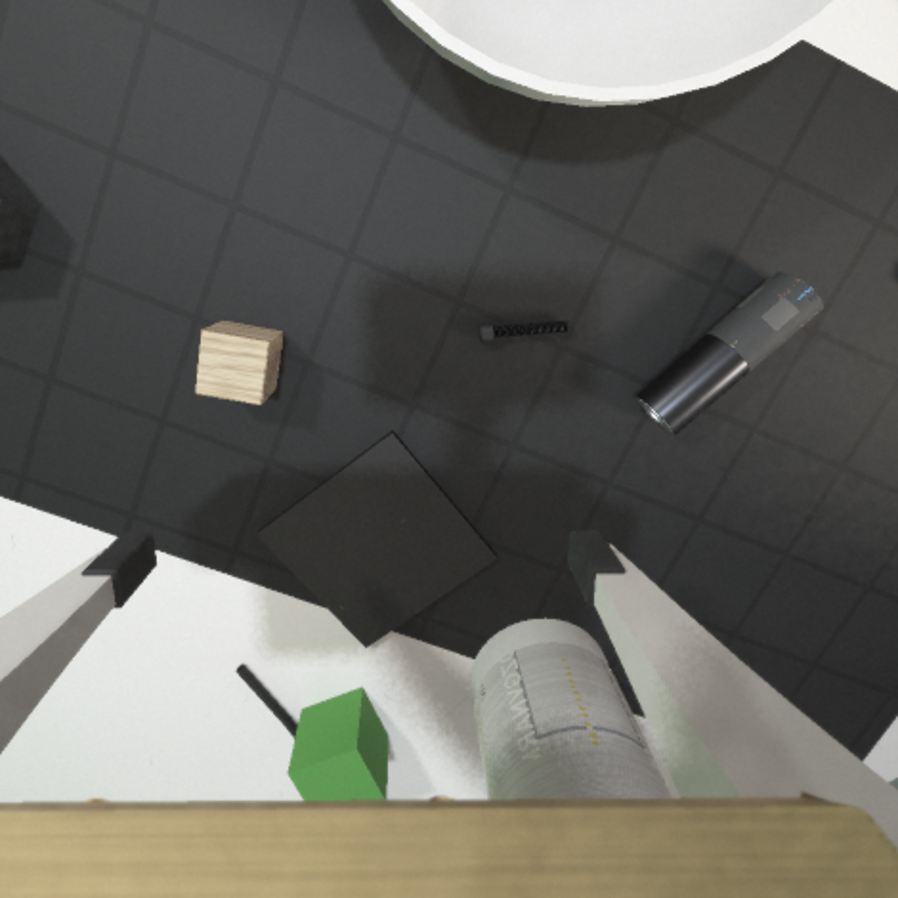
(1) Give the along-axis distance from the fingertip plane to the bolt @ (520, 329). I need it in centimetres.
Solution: Around 7.8 cm forward.
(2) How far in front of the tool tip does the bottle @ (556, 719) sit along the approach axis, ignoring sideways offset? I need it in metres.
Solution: The bottle @ (556, 719) is 0.035 m ahead.
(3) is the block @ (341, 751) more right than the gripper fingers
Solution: Nope
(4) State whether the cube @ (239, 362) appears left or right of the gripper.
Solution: Left, that's it.
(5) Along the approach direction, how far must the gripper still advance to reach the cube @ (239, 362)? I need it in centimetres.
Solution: 5.8 cm.
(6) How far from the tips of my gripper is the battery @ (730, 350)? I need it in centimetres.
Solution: The fingertips are 15.2 cm from the battery @ (730, 350).
